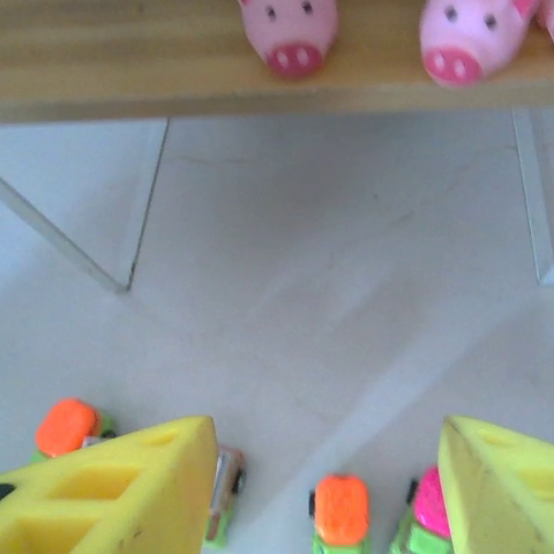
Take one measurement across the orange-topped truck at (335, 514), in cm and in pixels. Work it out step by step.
True span ≈ 2.8 cm
Edge pixels: (309, 514), (368, 514)
Span in the image = 368 - 309 = 59 px
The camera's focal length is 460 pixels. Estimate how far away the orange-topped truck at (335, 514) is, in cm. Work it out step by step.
Distance = focal length × true span / span in the image = 460 × 2.8 / 59 = 21.8 cm
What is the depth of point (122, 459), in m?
0.071
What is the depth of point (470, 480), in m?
0.075
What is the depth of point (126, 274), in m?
0.311
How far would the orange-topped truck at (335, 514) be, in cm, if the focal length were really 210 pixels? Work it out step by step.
Distance = focal length × true span / span in the image = 210 × 2.8 / 59 = 10.0 cm
